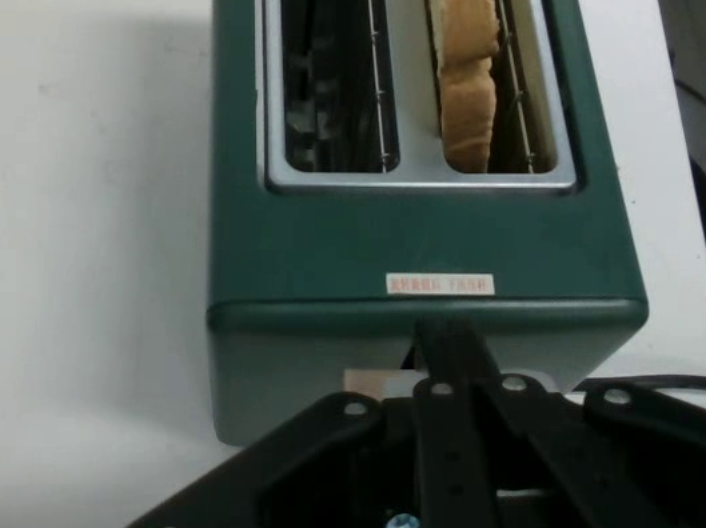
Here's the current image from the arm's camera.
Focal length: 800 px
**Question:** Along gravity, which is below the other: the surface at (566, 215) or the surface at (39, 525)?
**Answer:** surface at (39, 525)

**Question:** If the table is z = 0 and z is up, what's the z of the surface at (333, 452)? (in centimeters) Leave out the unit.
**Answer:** 22.9

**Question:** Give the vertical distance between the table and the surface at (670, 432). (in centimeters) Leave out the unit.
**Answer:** 23.3

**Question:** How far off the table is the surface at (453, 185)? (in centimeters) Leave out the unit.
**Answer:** 16.2

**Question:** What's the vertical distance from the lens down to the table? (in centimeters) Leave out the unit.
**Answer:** 36.0

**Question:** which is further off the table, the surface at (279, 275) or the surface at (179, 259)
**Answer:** surface at (279, 275)

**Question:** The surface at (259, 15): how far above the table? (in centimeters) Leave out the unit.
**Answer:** 15.7

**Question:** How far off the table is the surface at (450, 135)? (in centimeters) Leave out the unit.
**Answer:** 16.4

